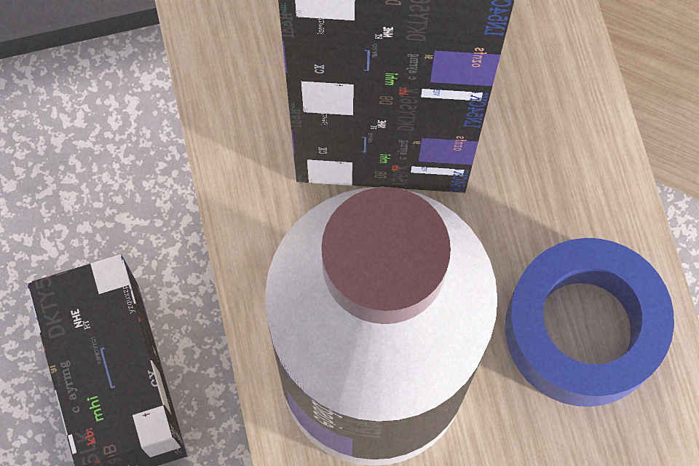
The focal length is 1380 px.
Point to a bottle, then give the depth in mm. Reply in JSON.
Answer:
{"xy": [378, 322], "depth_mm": 328}

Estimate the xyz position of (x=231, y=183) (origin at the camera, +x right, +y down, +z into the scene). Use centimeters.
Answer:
(-4.1, -1.7, 48.0)

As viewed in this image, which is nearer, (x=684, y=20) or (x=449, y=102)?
(x=449, y=102)

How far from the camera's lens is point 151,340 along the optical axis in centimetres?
88.0

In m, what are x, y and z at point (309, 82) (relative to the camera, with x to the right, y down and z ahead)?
(-0.012, -0.043, 0.396)

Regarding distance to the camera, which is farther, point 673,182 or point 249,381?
point 673,182

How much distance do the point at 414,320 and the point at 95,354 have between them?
20.53 inches

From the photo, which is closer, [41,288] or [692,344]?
[692,344]

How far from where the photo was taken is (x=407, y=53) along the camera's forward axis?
0.37m

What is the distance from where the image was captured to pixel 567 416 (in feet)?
1.50

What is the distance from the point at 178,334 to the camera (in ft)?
2.98

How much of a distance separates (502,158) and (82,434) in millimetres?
416

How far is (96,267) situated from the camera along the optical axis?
0.84 m

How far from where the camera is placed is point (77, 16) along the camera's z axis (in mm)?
971

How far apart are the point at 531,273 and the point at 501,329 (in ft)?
0.08

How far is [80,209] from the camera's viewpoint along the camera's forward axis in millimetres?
932

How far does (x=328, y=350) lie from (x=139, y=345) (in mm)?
499

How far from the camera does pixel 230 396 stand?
895 mm
